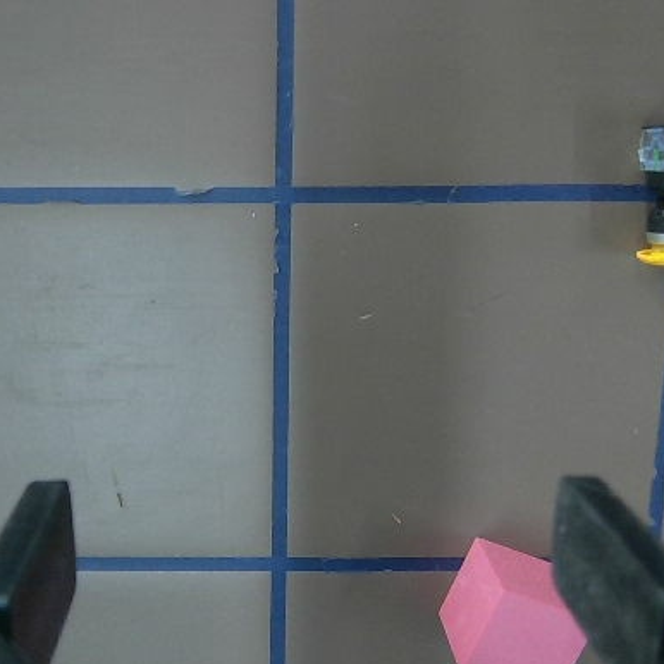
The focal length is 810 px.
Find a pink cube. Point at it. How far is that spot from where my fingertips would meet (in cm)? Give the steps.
Where the fingertips would meet: at (312, 495), depth ≈ 15.9 cm
Pink cube: at (513, 633), depth ≈ 45.4 cm
Ahead = object depth - fingertip depth = 45.4 - 15.9 = 29.5 cm
Right of the fingertips ≈ 13.5 cm
Down from the fingertips ≈ 15.0 cm
Straight-line distance = √(ahead² + right² + down²) = √(29.5² + 13.5² + 15.0²) = 35.7 cm
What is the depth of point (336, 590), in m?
0.523
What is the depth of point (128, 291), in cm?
48.5
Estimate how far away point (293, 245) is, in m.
0.479
